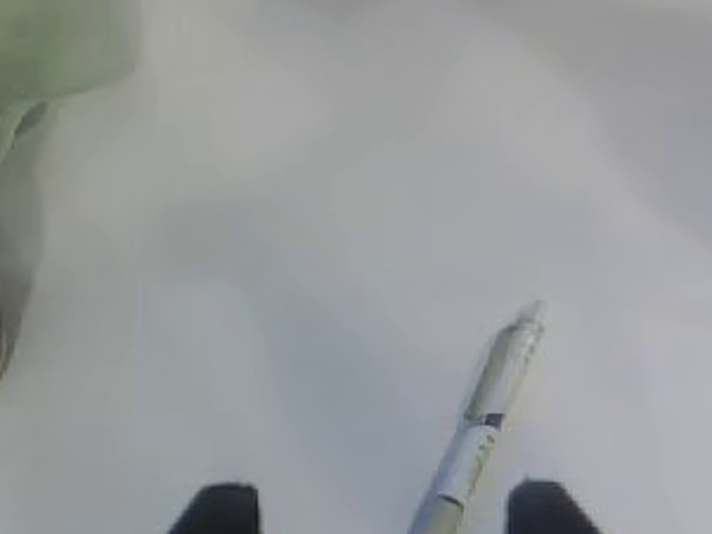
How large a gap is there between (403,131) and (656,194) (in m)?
0.116

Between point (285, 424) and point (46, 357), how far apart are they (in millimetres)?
94

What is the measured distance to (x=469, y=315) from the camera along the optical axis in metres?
0.478

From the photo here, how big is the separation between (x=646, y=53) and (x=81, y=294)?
28.6 cm

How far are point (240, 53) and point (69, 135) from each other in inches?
3.34

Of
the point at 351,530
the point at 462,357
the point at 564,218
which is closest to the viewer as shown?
the point at 351,530

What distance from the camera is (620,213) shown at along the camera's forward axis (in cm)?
51.0

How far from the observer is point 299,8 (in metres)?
0.531

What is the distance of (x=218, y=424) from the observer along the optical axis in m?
0.443

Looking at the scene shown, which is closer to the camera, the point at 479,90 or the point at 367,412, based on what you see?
the point at 367,412

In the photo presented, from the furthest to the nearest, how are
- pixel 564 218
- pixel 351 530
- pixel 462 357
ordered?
pixel 564 218, pixel 462 357, pixel 351 530

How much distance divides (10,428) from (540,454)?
0.662 feet

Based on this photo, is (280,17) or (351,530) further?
(280,17)

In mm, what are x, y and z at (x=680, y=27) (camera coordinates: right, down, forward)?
(156, -116, 561)

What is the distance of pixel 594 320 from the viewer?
0.486 metres

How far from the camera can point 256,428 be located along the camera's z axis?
44.4 cm

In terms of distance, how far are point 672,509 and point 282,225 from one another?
0.632 ft

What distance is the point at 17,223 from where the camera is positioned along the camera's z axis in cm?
46.5

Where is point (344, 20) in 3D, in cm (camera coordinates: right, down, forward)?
(-0.5, -11.3, 53.2)

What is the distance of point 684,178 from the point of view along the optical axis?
1.719ft

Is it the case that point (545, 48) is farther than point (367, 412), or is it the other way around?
point (545, 48)

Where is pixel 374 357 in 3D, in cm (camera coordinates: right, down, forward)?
(0.8, 3.6, 46.3)

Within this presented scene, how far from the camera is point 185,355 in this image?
452 millimetres
